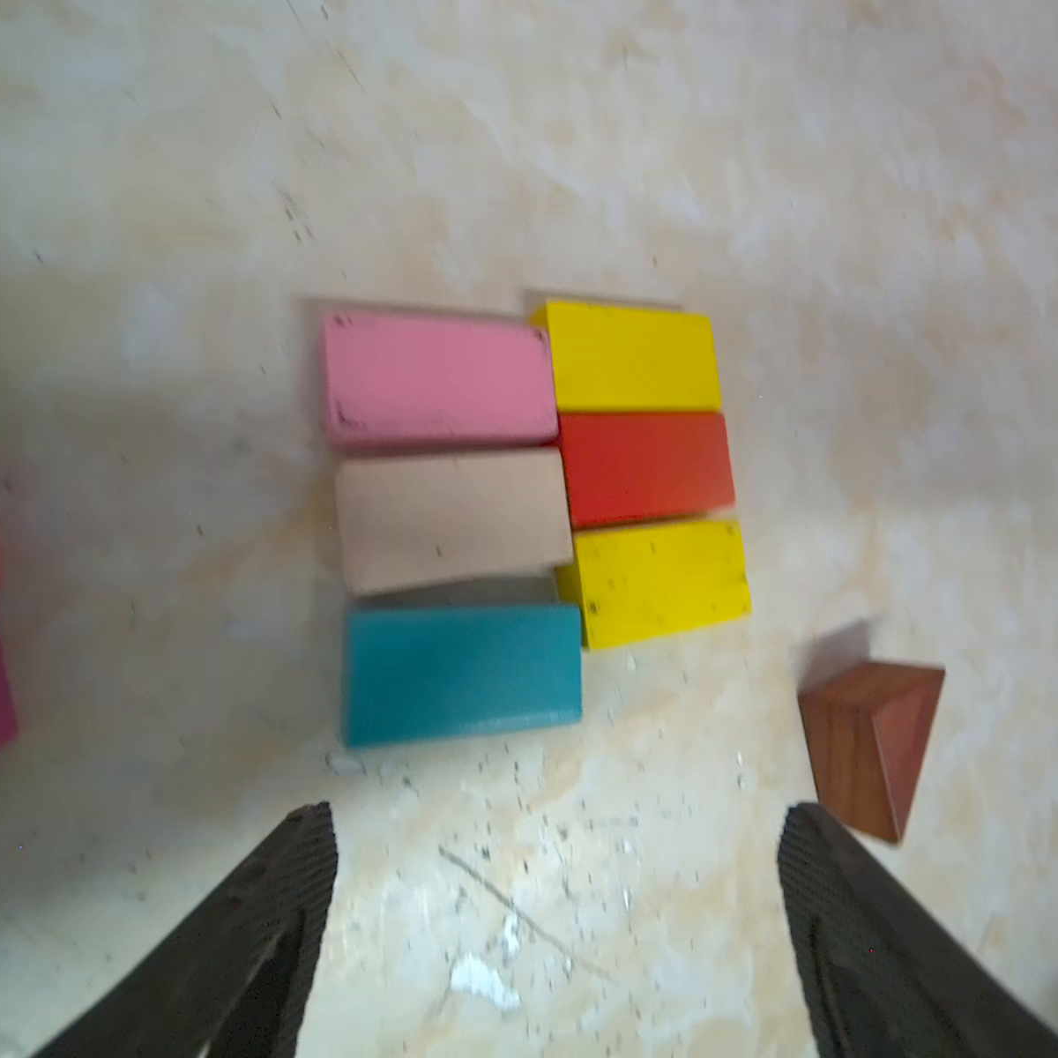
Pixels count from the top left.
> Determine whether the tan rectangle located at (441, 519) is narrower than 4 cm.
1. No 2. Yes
2
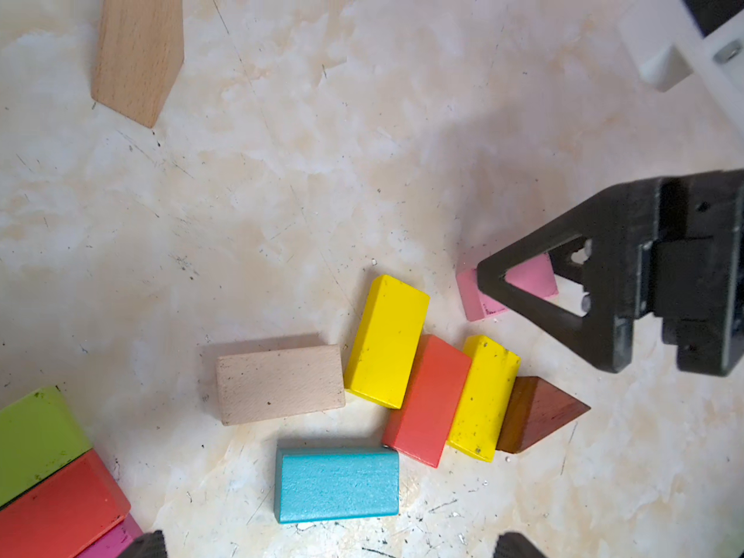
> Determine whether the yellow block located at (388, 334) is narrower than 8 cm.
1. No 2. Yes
2
